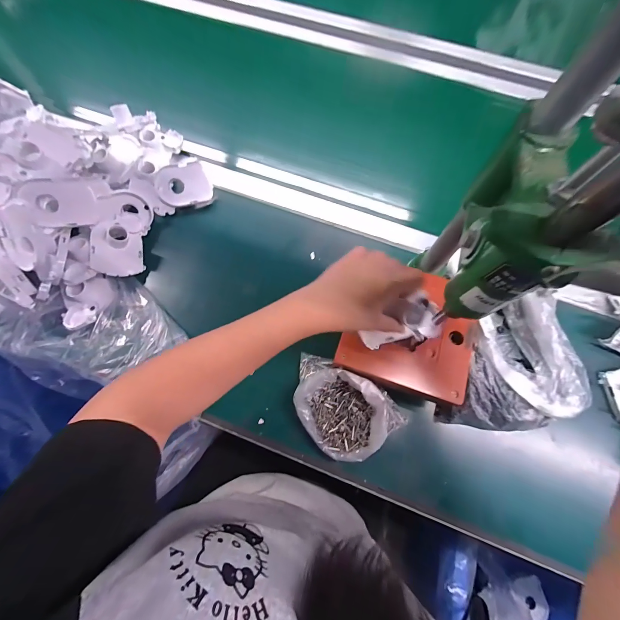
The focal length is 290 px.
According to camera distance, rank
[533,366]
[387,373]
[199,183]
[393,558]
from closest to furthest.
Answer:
[387,373]
[533,366]
[199,183]
[393,558]

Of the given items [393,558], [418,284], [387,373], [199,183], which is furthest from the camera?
[393,558]

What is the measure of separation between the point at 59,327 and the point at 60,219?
0.484 ft

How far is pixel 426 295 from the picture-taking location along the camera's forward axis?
336 mm

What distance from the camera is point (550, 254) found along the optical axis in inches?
6.73

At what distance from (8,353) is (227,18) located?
2.859 ft

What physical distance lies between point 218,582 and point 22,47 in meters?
1.559

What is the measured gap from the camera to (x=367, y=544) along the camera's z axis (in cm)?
28.5

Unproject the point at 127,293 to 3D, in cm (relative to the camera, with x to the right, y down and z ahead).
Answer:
(-26.9, -2.5, 42.8)

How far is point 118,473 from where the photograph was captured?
22.4 centimetres

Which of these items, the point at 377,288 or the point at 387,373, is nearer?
the point at 377,288

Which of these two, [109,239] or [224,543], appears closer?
[224,543]

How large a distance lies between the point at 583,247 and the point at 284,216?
0.399 m

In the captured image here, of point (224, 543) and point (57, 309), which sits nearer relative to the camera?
point (224, 543)

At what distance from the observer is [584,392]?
362mm

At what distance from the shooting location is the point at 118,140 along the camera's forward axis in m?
0.465

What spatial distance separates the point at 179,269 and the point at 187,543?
0.361 meters

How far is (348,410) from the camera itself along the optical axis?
0.366 metres

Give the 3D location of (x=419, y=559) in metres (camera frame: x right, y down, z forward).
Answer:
(0.190, 0.432, 0.504)

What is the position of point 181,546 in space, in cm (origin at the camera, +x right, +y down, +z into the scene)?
(-9.8, 18.1, 22.3)

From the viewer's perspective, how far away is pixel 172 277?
45.8 cm

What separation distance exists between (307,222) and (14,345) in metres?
0.447

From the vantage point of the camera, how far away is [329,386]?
0.370m
